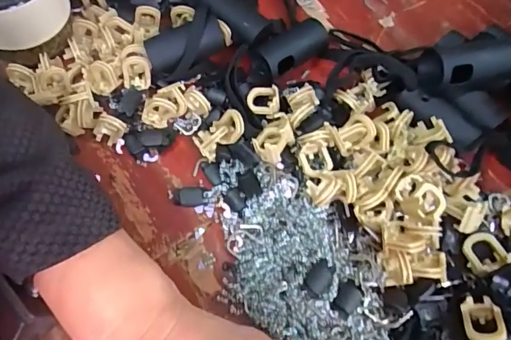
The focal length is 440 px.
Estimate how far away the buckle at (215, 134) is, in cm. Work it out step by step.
Endpoints: (199, 150), (242, 117)
Physical span ≈ 4.1 cm
Span in the image = √((242 − 199)² + (150 − 117)²) = 54 px
Distance from the camera = focal length × physical span ÷ span in the image = 440 × 4.1 ÷ 54 = 33.4 cm
